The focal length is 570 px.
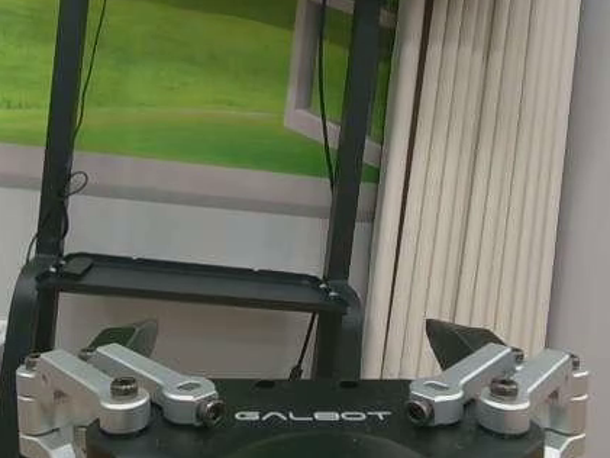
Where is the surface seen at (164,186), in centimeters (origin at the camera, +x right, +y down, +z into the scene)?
(-28.0, -8.6, 110.9)

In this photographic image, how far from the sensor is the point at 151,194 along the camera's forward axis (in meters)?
1.11

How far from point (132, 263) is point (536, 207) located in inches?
31.11

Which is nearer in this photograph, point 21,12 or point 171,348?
point 21,12

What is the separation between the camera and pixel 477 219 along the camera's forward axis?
3.678 ft

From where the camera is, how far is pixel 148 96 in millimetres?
1079

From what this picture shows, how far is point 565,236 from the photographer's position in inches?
46.63

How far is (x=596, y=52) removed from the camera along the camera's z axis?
44.66 inches

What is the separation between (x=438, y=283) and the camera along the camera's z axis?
1.12m

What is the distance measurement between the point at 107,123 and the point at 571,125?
937 mm

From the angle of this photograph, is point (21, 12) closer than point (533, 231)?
Yes

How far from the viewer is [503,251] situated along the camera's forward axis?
3.737ft

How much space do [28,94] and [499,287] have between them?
0.98 meters

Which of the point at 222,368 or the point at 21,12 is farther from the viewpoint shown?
the point at 222,368

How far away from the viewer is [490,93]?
110.0 centimetres

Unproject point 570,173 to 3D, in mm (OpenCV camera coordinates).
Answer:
(540, -115, 1185)

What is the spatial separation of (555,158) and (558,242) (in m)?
0.18

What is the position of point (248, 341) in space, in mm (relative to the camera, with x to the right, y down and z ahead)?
(-119, 234, 1189)

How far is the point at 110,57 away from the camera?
1053 millimetres

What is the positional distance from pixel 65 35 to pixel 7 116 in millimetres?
221

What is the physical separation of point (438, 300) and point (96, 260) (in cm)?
65.9
